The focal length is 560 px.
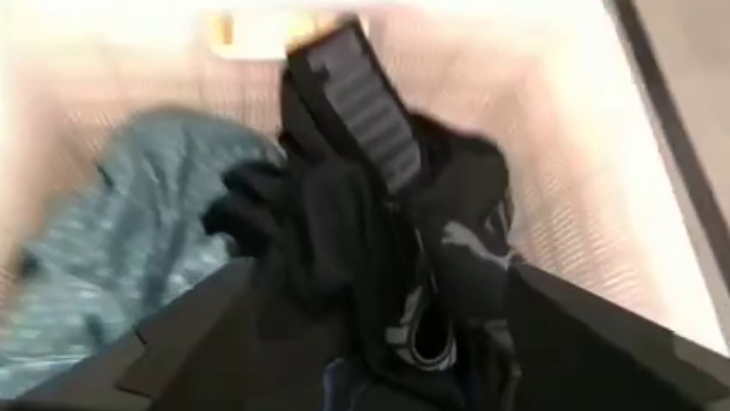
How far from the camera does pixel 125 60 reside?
0.27 metres

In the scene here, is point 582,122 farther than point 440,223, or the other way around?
point 582,122

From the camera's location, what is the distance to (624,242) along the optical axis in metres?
0.23

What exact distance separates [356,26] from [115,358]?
7.90 inches

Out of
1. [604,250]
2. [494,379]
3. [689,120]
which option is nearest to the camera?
[494,379]

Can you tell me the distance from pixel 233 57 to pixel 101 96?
79 mm

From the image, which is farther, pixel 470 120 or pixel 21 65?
pixel 470 120

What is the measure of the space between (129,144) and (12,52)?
0.218 ft

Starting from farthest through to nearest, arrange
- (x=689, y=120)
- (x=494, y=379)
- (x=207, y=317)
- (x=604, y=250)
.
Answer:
(x=689, y=120) → (x=604, y=250) → (x=494, y=379) → (x=207, y=317)

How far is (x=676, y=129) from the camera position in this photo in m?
1.51

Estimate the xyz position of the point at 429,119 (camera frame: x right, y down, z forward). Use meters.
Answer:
(0.027, -0.037, 0.238)

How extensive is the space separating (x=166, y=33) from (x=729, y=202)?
1.57 meters

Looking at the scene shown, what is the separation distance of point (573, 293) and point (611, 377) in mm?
20

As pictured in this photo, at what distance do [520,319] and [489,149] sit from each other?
132 mm

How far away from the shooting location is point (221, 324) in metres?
0.08

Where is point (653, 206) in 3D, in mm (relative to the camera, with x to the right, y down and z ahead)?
(114, 0, 224)

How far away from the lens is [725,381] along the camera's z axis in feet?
0.22

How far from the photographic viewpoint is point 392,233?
0.22 metres

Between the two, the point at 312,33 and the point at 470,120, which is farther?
the point at 470,120

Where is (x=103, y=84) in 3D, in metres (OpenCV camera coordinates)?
(-0.137, -0.063, 0.277)

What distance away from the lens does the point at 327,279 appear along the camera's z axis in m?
0.21

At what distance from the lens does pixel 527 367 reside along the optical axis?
97 mm

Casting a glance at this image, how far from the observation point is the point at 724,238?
4.597ft
